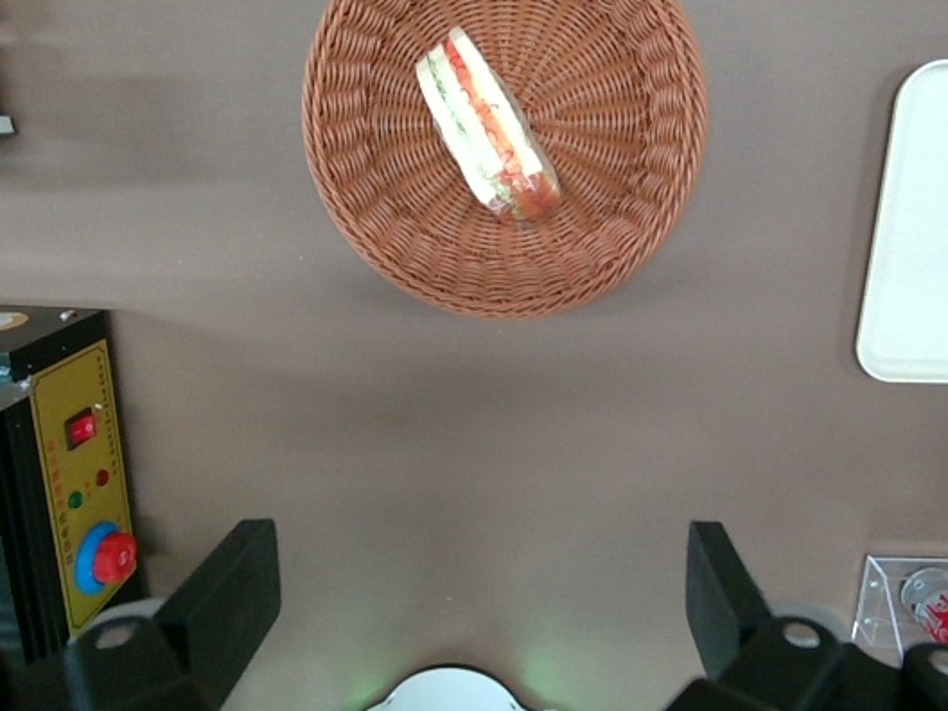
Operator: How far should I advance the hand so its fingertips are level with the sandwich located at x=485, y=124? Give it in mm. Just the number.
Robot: 324
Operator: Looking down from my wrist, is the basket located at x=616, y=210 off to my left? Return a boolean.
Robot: false
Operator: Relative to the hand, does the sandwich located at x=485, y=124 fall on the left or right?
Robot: left
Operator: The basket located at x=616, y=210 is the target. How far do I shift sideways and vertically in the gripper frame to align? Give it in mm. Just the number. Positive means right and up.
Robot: [76, 64]
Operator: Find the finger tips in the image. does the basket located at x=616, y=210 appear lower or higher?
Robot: higher
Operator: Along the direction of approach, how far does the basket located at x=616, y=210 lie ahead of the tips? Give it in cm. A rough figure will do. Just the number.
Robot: 41
